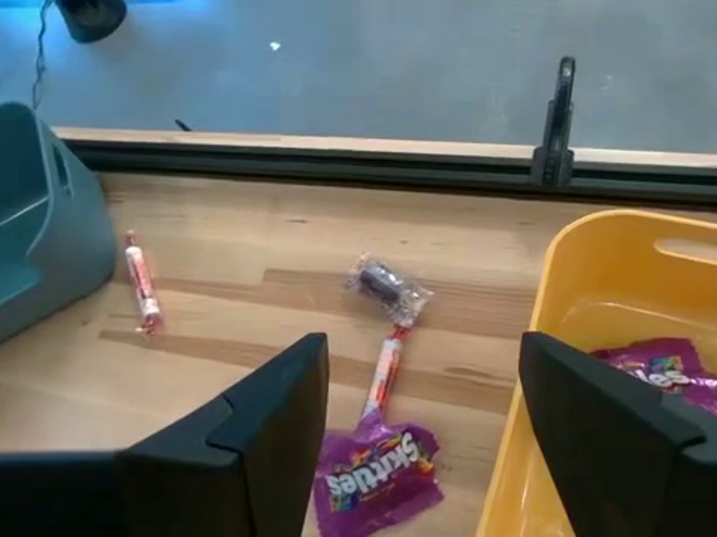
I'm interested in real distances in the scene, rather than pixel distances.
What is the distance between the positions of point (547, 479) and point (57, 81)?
226.8 centimetres

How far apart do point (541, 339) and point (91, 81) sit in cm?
219.5

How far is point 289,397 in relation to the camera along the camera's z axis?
0.075 meters

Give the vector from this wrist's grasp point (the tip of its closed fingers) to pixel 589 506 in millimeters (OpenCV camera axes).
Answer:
(21, 20, -32)

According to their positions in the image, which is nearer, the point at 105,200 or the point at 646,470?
the point at 646,470

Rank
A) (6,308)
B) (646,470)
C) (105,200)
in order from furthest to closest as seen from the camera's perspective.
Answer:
(105,200)
(6,308)
(646,470)

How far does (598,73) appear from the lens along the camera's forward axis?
1.353m

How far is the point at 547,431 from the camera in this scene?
90 millimetres

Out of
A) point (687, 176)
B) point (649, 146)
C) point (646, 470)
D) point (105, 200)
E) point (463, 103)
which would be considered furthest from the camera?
point (463, 103)

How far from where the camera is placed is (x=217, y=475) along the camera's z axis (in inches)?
2.06

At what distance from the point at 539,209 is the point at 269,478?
291mm

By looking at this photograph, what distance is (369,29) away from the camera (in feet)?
5.373

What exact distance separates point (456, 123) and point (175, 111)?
97.3 centimetres

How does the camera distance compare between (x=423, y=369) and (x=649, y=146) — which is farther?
(x=649, y=146)

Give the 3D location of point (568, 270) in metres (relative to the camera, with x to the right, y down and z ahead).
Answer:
(0.110, 0.001, 0.247)

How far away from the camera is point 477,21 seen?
5.041ft

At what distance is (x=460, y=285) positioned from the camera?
12.24 inches

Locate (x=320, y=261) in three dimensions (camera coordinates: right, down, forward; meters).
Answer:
(-0.026, -0.005, 0.344)

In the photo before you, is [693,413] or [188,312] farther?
[188,312]

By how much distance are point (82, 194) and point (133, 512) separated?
38.2cm

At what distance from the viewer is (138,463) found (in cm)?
3.8

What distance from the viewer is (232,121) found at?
63.82 inches

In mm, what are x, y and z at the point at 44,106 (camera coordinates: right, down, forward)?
(-1188, -614, 1892)

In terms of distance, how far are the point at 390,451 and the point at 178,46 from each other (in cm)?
196.2

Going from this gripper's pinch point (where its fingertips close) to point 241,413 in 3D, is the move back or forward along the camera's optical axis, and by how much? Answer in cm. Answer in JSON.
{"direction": "back", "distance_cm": 3.9}

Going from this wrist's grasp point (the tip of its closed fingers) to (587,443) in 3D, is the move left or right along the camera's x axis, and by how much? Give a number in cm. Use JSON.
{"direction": "right", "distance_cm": 2.0}

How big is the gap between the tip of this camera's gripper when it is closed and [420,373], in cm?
19.4
